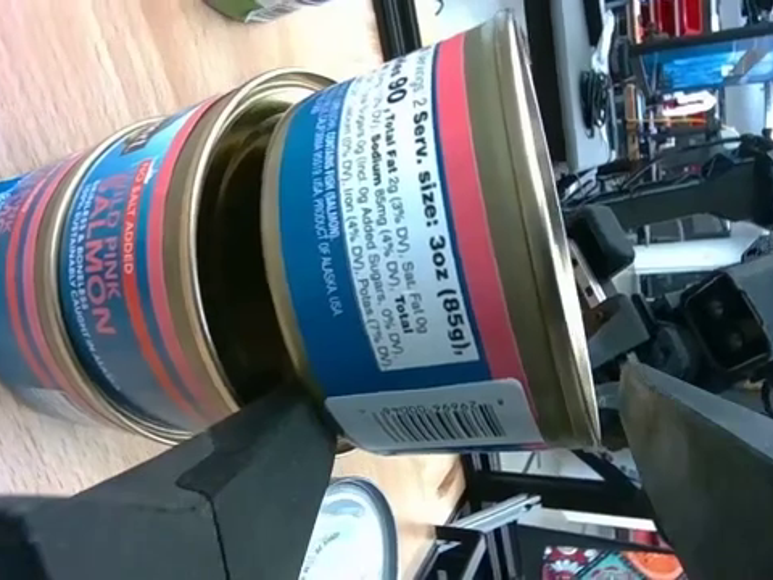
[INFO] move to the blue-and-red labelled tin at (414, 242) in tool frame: Left 1 cm / up 4 cm / back 2 cm.
